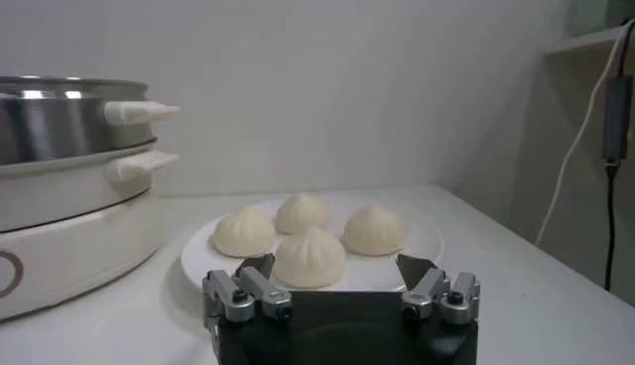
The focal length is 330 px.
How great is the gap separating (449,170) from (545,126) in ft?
0.758

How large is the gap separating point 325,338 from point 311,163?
588mm

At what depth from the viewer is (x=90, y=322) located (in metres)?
0.302

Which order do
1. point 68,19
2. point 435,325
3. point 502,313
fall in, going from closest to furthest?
point 435,325
point 502,313
point 68,19

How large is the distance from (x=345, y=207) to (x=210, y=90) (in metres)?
0.361

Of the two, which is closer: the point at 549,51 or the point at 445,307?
the point at 445,307

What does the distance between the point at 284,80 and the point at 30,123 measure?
448 mm

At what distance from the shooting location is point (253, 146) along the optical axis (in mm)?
691

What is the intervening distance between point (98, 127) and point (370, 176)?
520 millimetres

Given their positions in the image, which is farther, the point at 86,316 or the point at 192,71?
the point at 192,71

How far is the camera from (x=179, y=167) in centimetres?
69.2

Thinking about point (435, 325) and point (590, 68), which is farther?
point (590, 68)

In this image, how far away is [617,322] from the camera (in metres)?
0.274

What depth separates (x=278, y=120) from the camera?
681 mm

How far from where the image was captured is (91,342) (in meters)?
0.277

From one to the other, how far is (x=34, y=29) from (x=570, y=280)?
36.88 inches

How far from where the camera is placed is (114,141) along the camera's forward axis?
34.7 centimetres

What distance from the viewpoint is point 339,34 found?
64.4 cm

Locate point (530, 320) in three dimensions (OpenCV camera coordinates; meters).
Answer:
(0.183, 0.120, 0.282)

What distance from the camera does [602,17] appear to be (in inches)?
21.87

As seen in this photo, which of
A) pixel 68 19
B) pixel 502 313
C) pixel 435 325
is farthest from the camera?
pixel 68 19

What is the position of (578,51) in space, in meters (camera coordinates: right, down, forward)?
(0.482, -0.248, 0.602)

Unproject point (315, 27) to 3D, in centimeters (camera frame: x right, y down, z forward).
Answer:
(-1.2, -30.9, 63.8)
